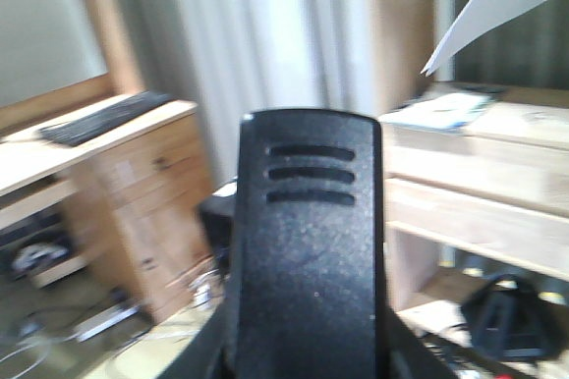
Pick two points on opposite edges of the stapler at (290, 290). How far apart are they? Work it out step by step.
Physical size ~ 3.2 cm
Opposite edges: (228, 290), (384, 290)
Size in the image = 384 - 228 = 156 px
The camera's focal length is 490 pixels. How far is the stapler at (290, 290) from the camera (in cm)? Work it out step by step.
Depth = focal length * physical size / size in the image = 490 * 3.2 / 156 = 10.1 cm
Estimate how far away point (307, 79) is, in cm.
167.1
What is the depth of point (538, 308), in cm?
129.0
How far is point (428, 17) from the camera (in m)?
1.20
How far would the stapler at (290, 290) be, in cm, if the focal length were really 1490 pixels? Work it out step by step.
Depth = focal length * physical size / size in the image = 1490 * 3.2 / 156 = 30.6 cm
